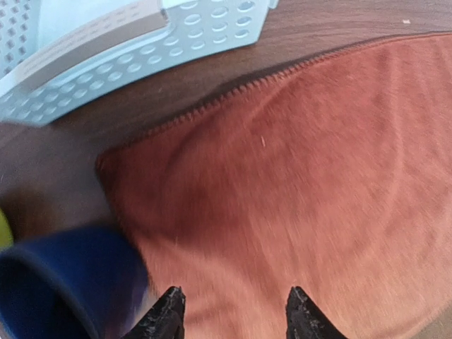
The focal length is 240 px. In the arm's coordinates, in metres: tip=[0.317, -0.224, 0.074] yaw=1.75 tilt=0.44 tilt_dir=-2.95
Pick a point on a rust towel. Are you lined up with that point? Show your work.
Rust towel: pixel (308, 180)
Going straight down, the gripper lands at: (235, 253)
Error right in the image ~ 0.050 m
Error up in the image ~ 0.052 m
Image right, in the arm's axes = (cos(yaw), sin(yaw)) = (cos(1.75), sin(1.75)) = (-0.178, 0.984)
Image up, in the arm's axes = (-sin(yaw), cos(yaw)) = (-0.984, -0.178)
Move = error right * image right + error up * image up = 0.050 * (-0.178, 0.984) + 0.052 * (-0.984, -0.178) = (-0.060, 0.040) m
New position = tip + move = (0.317, -0.224) + (-0.060, 0.040) = (0.257, -0.184) m
Distance to move = sqrt((-0.060)**2 + 0.040**2) = 0.072 m
Lined up (within 0.02 m)? 0.072 >= 0.02, so no
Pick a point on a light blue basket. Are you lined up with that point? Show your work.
Light blue basket: pixel (69, 52)
Going straight down, the gripper lands at: (235, 253)
Error right in the image ~ -0.070 m
Error up in the image ~ 0.104 m
Image right, in the arm's axes = (cos(yaw), sin(yaw)) = (cos(1.75), sin(1.75)) = (-0.178, 0.984)
Image up, in the arm's axes = (-sin(yaw), cos(yaw)) = (-0.984, -0.178)
Move = error right * image right + error up * image up = -0.070 * (-0.178, 0.984) + 0.104 * (-0.984, -0.178) = (-0.090, -0.087) m
New position = tip + move = (0.317, -0.224) + (-0.090, -0.087) = (0.227, -0.311) m
Distance to move = sqrt((-0.090)**2 + (-0.087)**2) = 0.125 m
Lined up (within 0.02 m)? 0.125 >= 0.02, so no
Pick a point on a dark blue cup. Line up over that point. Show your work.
Dark blue cup: pixel (74, 284)
Going straight down, the gripper lands at: (235, 253)
Error right in the image ~ -0.074 m
Error up in the image ~ 0.002 m
Image right, in the arm's axes = (cos(yaw), sin(yaw)) = (cos(1.75), sin(1.75)) = (-0.178, 0.984)
Image up, in the arm's axes = (-sin(yaw), cos(yaw)) = (-0.984, -0.178)
Move = error right * image right + error up * image up = -0.074 * (-0.178, 0.984) + 0.002 * (-0.984, -0.178) = (0.011, -0.073) m
New position = tip + move = (0.317, -0.224) + (0.011, -0.073) = (0.328, -0.297) m
Distance to move = sqrt(0.011**2 + (-0.073)**2) = 0.074 m
Lined up to begin with (within 0.02 m)? 0.074 >= 0.02, so no
